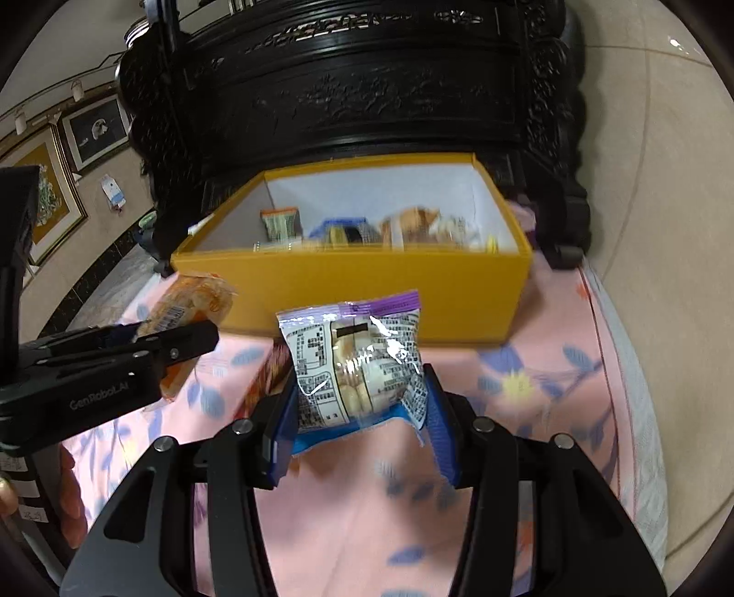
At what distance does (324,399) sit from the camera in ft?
0.363

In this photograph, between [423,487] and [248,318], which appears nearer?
[423,487]

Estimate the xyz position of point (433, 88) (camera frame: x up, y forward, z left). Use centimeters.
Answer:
(33.0, 33.7, -10.9)

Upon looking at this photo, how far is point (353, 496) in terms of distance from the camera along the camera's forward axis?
17.3 centimetres

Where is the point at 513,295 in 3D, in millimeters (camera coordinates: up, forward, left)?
(5, 193, -114)

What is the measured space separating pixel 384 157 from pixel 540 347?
0.988ft

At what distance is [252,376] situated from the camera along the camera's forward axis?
10.43 inches

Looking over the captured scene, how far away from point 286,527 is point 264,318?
7.59 inches

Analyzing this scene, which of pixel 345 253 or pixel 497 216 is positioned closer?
pixel 345 253

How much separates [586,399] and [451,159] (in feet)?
1.060

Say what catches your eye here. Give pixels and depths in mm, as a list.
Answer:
- purple-topped white packet [356,363]: 117 mm
- red-brown wrapper [264,381]: 243 mm

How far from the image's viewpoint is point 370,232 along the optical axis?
1.104 ft

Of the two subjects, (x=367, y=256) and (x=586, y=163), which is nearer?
(x=367, y=256)

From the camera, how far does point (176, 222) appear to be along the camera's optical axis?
0.425 metres

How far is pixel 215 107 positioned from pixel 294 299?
1.455ft

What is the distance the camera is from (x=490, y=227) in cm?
28.4

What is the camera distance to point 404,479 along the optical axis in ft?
0.586

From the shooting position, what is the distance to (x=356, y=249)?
0.628ft
